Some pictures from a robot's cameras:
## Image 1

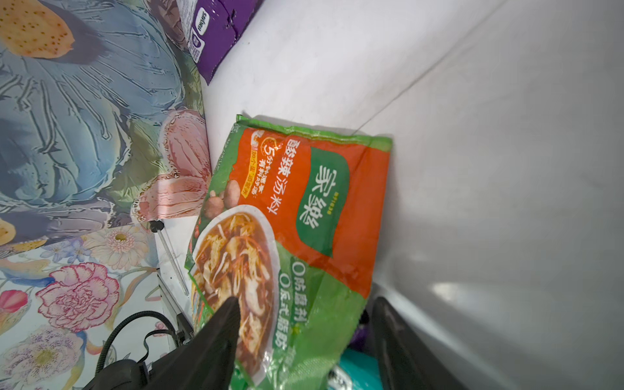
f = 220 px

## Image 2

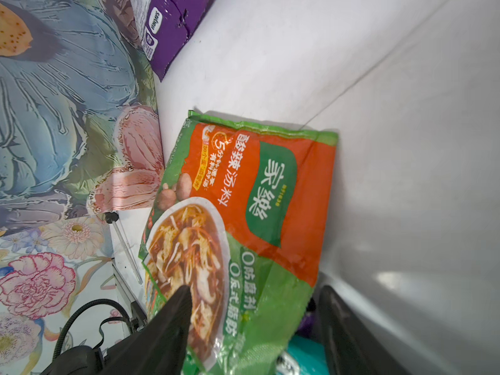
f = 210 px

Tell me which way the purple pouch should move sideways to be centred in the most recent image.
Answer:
right
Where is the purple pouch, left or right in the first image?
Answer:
left
